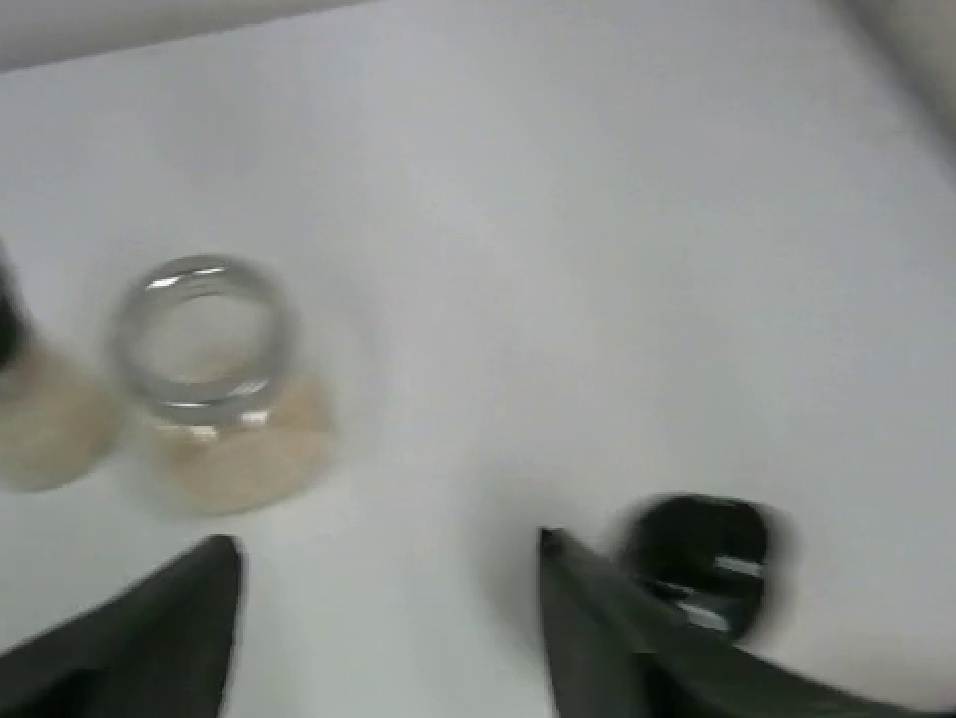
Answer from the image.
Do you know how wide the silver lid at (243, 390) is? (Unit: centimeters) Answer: 6.7 cm
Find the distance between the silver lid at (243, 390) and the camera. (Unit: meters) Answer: 0.287 m
